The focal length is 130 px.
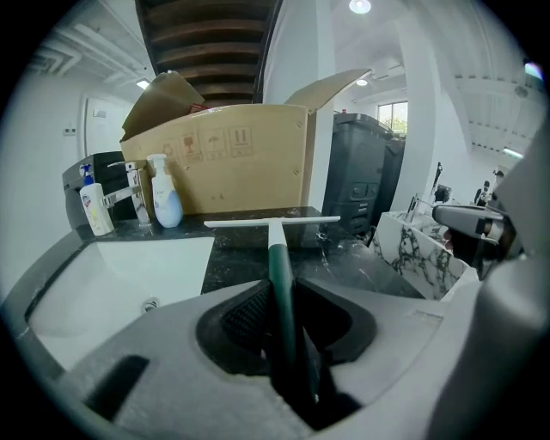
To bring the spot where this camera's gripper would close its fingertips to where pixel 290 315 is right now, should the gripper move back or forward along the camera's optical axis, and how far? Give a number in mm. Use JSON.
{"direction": "back", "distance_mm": 19}

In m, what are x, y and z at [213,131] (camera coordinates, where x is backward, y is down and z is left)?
(-0.237, -0.193, 0.144)

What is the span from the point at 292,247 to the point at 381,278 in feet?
0.506

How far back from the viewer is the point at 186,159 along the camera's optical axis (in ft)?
0.839

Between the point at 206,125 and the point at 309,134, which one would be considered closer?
the point at 206,125

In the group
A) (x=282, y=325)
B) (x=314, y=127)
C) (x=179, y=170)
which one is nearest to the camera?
(x=282, y=325)

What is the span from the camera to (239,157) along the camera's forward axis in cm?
28.5

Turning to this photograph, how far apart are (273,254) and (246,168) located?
0.815 feet

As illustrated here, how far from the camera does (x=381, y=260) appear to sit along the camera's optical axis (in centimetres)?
19.0

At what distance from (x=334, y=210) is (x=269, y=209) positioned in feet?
2.035

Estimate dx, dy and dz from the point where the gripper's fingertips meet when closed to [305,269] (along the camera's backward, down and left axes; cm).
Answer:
(-7.0, 2.1, -3.1)

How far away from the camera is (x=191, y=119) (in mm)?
210

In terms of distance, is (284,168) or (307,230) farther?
(284,168)

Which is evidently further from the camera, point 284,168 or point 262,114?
point 284,168

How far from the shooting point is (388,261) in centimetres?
50.7

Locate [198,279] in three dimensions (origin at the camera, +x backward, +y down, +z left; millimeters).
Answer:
(-154, 86, 113)

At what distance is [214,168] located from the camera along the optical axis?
0.285 m

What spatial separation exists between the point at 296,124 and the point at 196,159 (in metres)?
0.250

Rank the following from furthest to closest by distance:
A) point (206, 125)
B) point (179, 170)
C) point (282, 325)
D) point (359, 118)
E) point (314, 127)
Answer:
point (359, 118)
point (314, 127)
point (179, 170)
point (206, 125)
point (282, 325)

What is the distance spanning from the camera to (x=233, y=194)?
13.27 inches

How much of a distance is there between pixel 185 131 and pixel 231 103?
76.84 inches

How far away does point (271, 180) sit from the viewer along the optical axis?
0.338m

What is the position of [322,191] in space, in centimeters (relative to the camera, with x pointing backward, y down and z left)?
(-65.6, -14.3, -23.2)

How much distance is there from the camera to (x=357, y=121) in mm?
594

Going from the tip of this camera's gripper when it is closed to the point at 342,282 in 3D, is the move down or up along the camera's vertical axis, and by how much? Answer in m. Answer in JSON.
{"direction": "down", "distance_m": 0.035}

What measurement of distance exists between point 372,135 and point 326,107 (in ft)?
1.495

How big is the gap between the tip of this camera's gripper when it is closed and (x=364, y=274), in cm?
13.9
